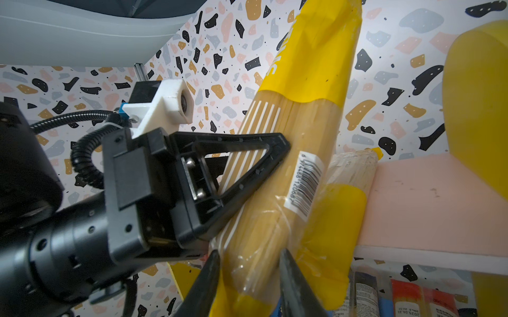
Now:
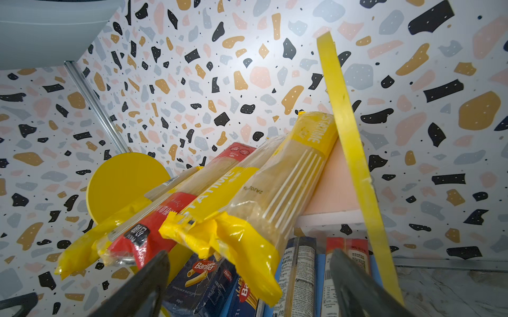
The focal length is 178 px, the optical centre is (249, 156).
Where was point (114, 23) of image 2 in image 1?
[184, 31]
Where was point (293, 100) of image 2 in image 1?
[360, 115]
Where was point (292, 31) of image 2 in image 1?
[370, 42]
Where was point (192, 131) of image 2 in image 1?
hidden
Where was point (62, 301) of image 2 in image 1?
hidden
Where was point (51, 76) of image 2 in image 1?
[122, 75]
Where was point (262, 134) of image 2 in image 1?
hidden
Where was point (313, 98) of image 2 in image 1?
[386, 115]
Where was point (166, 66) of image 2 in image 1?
[224, 73]
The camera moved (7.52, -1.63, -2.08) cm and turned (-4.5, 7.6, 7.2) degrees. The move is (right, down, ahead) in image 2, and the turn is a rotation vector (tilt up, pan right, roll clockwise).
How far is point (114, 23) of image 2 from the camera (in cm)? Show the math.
Same point in image 1: (184, 31)
Lens distortion: small, but non-square pixels can throw off triangulation
Depth by eye ~ 58.4 cm
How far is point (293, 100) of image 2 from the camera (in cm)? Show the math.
Same point in image 1: (360, 115)
Lens distortion: small
Corrected for the turn = (360, 115) rotated by (4.5, -7.6, -7.2) degrees = (325, 92)
Parallax in x = 325 - 293 = 32 px
Pixels from centre = 325 - 249 = 76 px
Depth = (focal length * move right - pixels from centre * move ahead) / parallax = (178 * 7.52 - 76 * (-2.08)) / 32 = (1338.56 - (-158.08)) / 32 = 1496.64 / 32 = 46.8 cm
